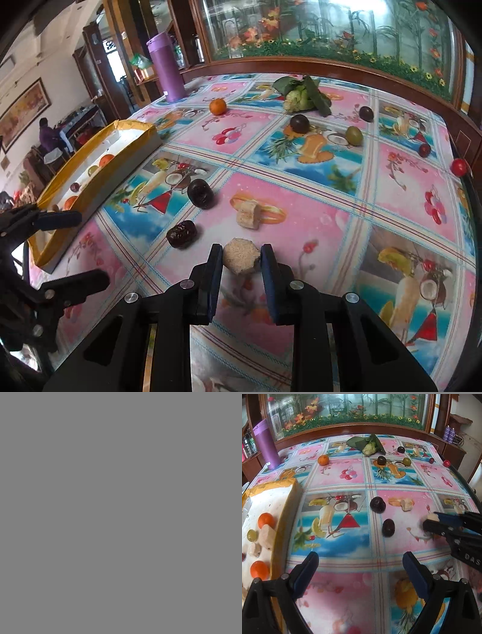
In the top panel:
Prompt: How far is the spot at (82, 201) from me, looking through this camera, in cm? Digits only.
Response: 17.7

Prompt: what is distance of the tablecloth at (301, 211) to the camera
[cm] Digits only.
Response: 15.1

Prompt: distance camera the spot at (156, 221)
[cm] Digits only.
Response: 17.3

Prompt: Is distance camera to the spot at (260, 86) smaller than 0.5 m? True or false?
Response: true

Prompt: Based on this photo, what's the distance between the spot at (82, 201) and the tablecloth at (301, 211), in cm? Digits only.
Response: 26.0

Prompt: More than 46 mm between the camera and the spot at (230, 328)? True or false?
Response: true

